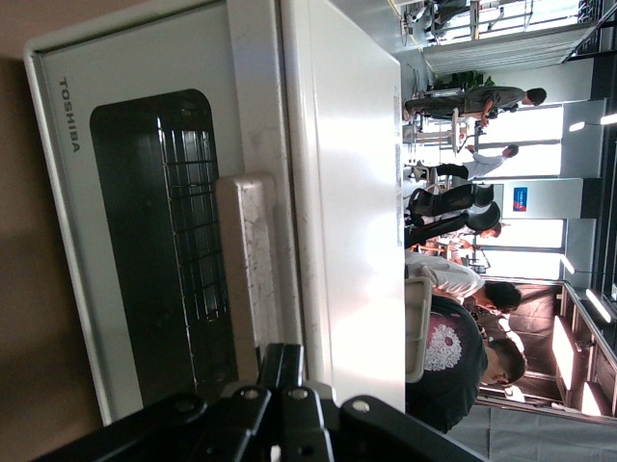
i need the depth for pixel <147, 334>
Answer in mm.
260 millimetres.
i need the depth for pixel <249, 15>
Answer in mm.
150 millimetres.
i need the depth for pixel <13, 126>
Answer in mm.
239 millimetres.
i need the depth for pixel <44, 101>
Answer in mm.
223 millimetres.
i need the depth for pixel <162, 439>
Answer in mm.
92 millimetres.
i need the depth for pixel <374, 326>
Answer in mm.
262 millimetres.
